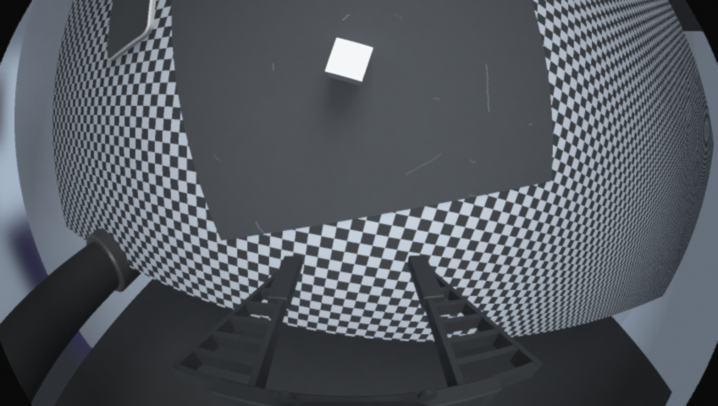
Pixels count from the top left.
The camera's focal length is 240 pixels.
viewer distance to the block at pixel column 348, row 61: 120 millimetres
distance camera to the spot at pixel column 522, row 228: 186 millimetres
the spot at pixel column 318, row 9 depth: 124 millimetres
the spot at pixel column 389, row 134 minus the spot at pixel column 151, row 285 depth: -288 millimetres
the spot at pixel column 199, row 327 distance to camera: 406 millimetres
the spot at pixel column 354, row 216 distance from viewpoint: 177 millimetres
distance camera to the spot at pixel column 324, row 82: 143 millimetres
